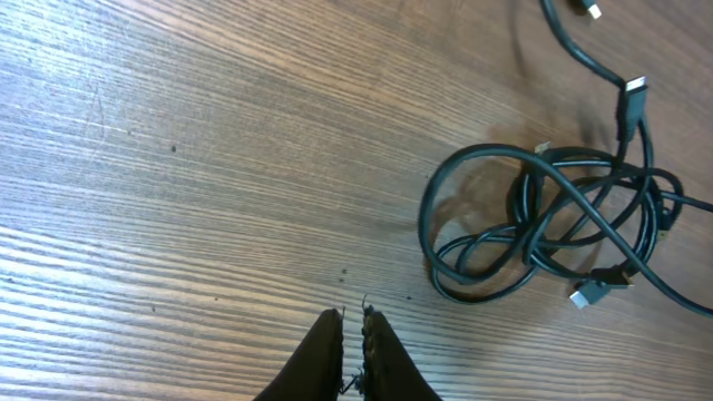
The depth of pixel [500, 291] minus the depth of pixel [357, 207] comes out to 0.058 metres.
Judging by eye, pixel [128, 110] is 0.190 metres from the camera.
The z-distance from the camera to pixel [281, 135] is 0.217 metres.
Going straight from pixel [137, 296] to pixel [648, 373] covers 0.518 metres.
The 3D distance between pixel [500, 291] and pixel [357, 207] comes to 0.152 metres.
Of pixel [648, 373] and pixel [137, 296], the one farther from the camera is pixel [648, 373].
